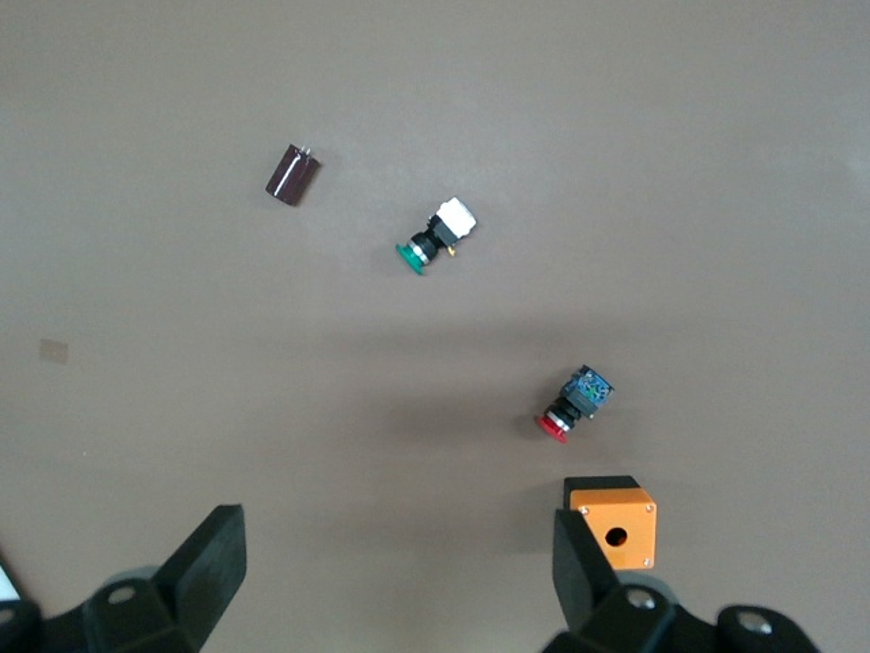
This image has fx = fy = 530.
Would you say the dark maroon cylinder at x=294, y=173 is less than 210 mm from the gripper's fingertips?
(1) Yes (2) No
(2)
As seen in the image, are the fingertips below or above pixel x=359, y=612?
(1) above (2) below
(1)
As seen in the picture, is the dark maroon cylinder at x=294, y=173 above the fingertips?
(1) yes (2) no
(1)
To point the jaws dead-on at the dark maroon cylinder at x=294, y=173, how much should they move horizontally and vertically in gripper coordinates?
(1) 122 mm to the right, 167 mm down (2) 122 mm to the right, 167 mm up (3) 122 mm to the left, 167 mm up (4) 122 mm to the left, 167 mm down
(3)
